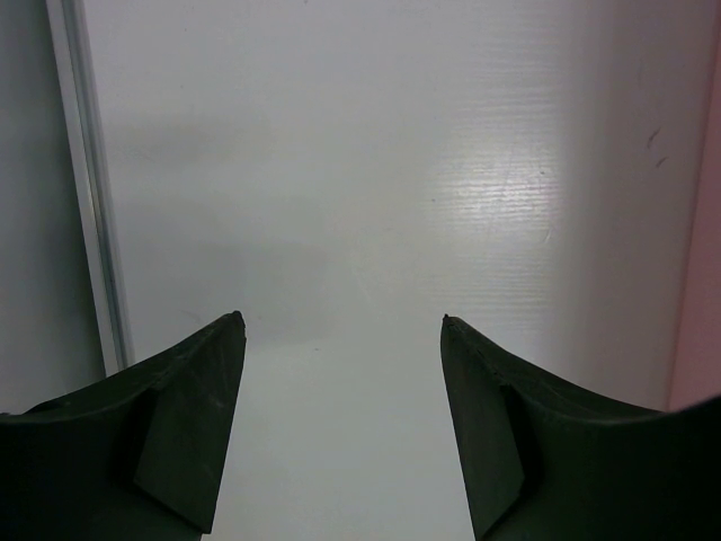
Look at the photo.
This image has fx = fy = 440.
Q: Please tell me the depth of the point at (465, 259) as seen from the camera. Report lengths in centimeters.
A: 29.1 cm.
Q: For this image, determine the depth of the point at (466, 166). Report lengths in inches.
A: 11.0 in.
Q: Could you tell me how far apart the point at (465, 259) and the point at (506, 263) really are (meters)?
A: 0.027 m.
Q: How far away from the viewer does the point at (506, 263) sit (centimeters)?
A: 29.2 cm.
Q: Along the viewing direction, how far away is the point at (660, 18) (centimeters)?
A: 26.4 cm.
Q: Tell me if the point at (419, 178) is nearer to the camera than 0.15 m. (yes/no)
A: No.
